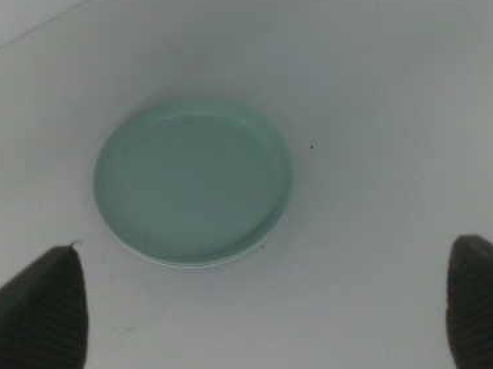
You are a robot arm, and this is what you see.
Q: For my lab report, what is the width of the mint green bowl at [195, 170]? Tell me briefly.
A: The width across the mint green bowl at [195, 170] works out to 18.5 cm.
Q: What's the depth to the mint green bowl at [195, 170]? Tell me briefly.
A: Along the camera's viewing axis, the mint green bowl at [195, 170] is 57.9 cm out.
